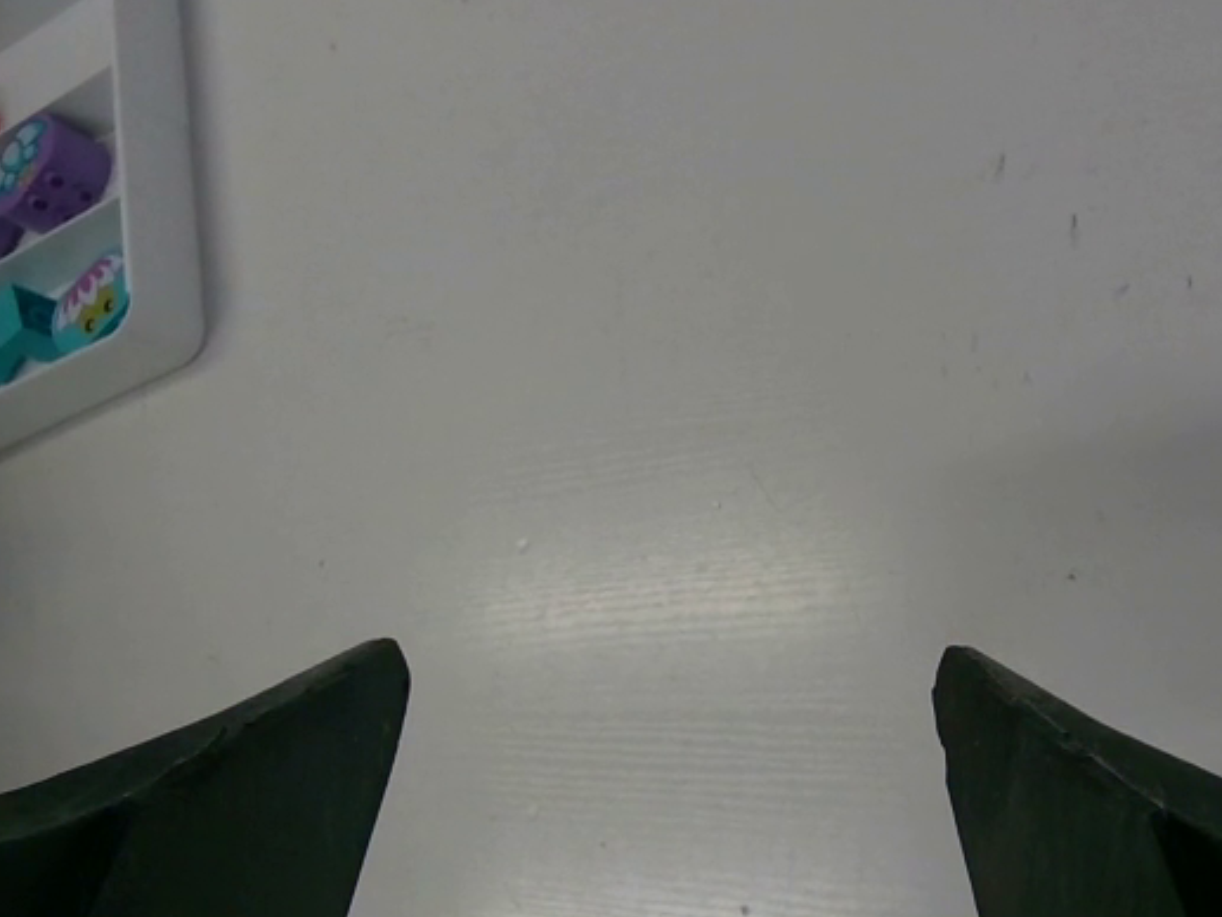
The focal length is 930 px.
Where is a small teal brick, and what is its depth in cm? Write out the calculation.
Position in the image: (22, 313)
Endpoints: (24, 289), (24, 355)
Apparent size = 355 - 289 = 66 px
Actual size ~ 3.5 cm
Depth = focal length * actual size / apparent size = 930 * 3.5 / 66 = 49.3 cm
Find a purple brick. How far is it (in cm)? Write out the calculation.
Position in the image: (53, 171)
Endpoints: (22, 224), (78, 130)
Apparent size = sqrt((78 - 22)**2 + (224 - 130)**2) = 109 px
Actual size ~ 6.0 cm
Depth = focal length * actual size / apparent size = 930 * 6.0 / 109 = 51.2 cm
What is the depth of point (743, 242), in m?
0.36
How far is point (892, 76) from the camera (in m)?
0.35
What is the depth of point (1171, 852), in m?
0.07
